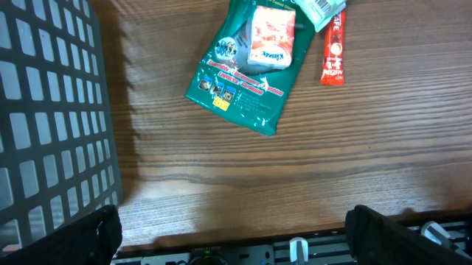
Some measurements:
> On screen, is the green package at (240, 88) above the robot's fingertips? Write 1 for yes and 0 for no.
1
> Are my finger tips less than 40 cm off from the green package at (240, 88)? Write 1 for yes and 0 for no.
1
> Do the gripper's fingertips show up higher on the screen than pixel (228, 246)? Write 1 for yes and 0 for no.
1
